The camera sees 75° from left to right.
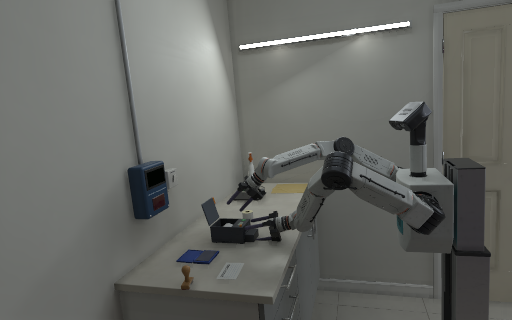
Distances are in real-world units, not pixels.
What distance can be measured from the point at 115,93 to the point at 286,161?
0.768 m

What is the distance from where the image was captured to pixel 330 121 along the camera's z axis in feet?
8.093

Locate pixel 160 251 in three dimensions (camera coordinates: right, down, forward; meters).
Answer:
(-0.433, 0.415, 1.522)

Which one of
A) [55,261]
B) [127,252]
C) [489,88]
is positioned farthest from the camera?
[489,88]

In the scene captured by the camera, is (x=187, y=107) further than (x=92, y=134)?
Yes

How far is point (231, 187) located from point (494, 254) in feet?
6.230

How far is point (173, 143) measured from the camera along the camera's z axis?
1.720m

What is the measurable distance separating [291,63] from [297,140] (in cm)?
57.2

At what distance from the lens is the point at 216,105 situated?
7.441ft

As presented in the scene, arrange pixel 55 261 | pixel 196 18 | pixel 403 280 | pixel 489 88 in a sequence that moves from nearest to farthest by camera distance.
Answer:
pixel 55 261
pixel 196 18
pixel 489 88
pixel 403 280

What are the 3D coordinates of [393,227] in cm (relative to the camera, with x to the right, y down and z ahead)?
(101.5, 49.8, 247.6)

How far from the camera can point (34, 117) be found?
982 millimetres

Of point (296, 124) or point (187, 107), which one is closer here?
point (187, 107)

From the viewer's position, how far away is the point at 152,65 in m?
1.566

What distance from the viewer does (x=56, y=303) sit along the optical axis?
1.031 m

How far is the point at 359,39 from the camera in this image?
2314 mm

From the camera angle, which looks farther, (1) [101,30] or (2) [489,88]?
(2) [489,88]

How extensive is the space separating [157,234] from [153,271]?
24.7 centimetres

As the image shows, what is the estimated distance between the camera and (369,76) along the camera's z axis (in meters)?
2.338

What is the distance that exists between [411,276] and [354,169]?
1.799m

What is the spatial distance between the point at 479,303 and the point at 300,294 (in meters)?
0.810

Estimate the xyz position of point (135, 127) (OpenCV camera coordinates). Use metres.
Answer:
(-0.503, -0.136, 1.399)

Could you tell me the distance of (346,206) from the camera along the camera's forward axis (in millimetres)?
2546
